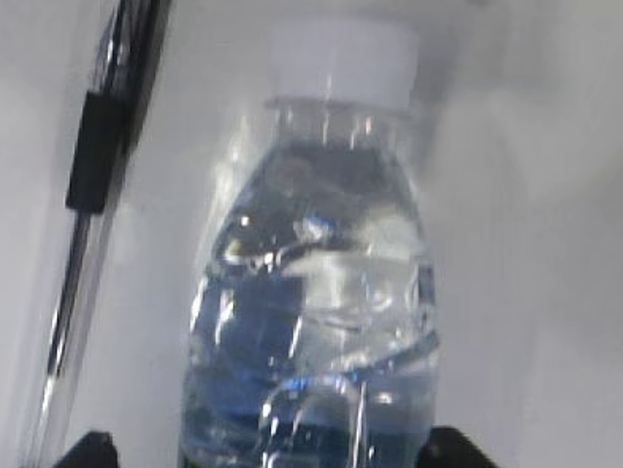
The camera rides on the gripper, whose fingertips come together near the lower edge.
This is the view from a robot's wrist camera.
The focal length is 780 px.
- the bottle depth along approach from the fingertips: 37 millimetres
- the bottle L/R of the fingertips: right
